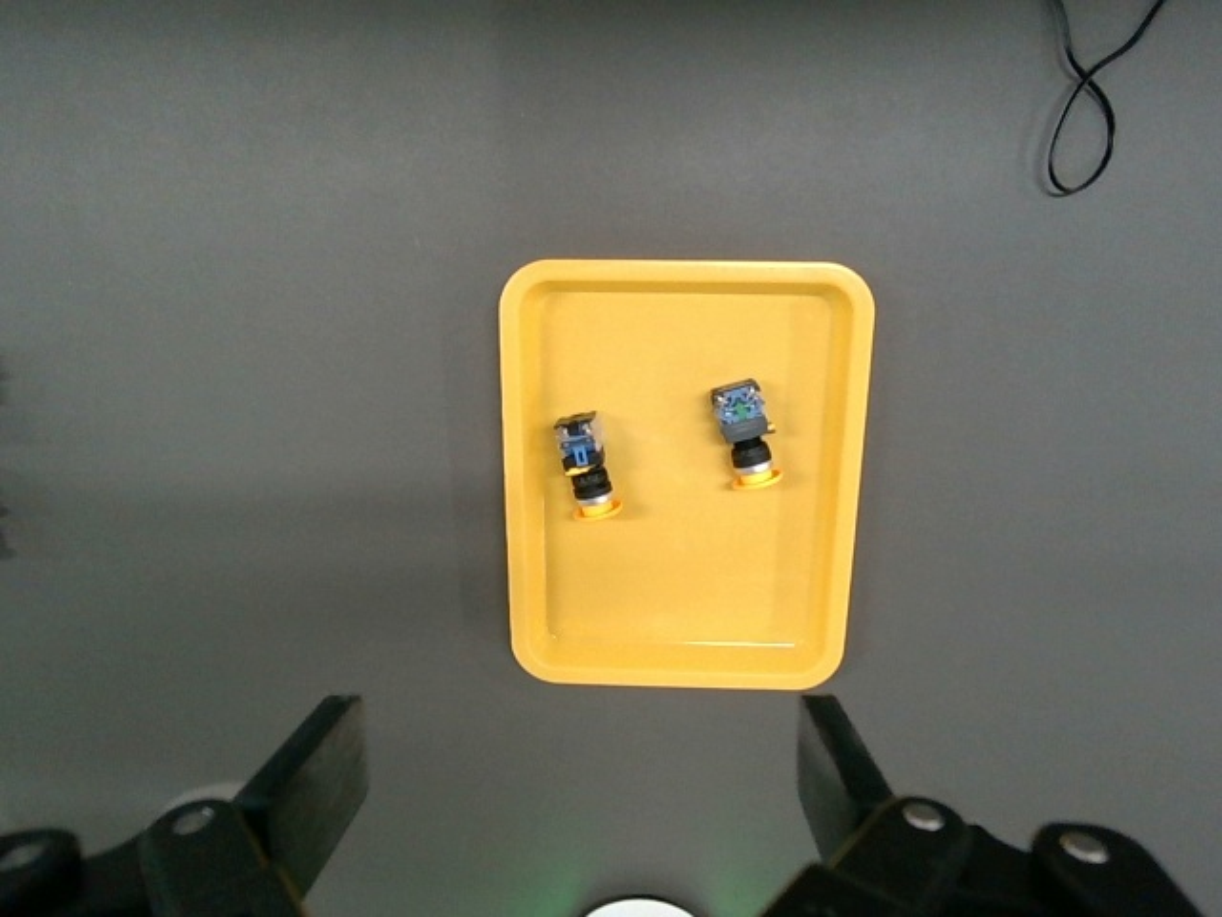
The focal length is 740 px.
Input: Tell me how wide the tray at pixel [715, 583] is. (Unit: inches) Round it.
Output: 10
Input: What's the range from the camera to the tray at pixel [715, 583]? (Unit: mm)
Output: 600
